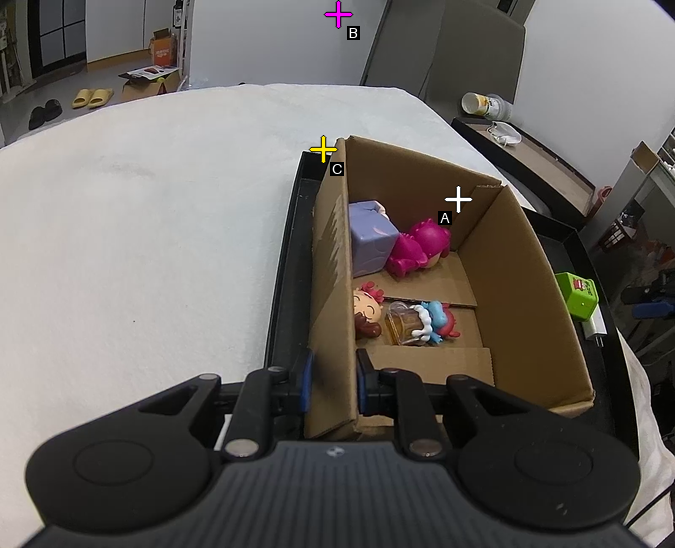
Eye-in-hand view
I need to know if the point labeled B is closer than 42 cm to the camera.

No

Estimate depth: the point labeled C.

36.0 cm

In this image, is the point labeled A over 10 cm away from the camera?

Yes

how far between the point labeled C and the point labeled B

120.7 cm

